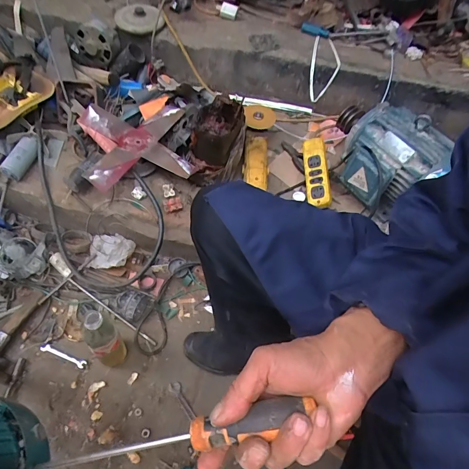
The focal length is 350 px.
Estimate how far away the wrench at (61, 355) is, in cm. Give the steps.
Opposite edges: (40, 346), (87, 367)
True span parallel to the image plane ≈ 11.8 cm
Span in the image = sqrt((87 - 40)^2 + (367 - 346)^2) = 51 px
Distance from the camera = focal length * true span / span in the image = 350 * 11.8 / 51 = 81.0 cm
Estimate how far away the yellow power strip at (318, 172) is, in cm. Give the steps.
Opposite edges: (313, 138), (319, 207)
True span parallel to the image plane ≈ 17.7 cm
Span in the image = sqrt((319 - 313)^2 + (207 - 138)^2) = 69 px
Distance from the camera = focal length * true span / span in the image = 350 * 17.7 / 69 = 89.8 cm
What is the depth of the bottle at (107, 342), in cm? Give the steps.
Opposite edges: (87, 312), (120, 364)
True span parallel to the image plane ≈ 12.7 cm
Span in the image = sqrt((120 - 87)^2 + (364 - 312)^2) = 62 px
Distance from the camera = focal length * true span / span in the image = 350 * 12.7 / 62 = 71.7 cm
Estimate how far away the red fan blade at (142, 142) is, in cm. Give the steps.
Opposite edges: (88, 170), (195, 170)
True span parallel to the image plane ≈ 27.2 cm
Span in the image = 195 - 88 = 107 px
Distance from the camera = focal length * true span / span in the image = 350 * 27.2 / 107 = 89.0 cm
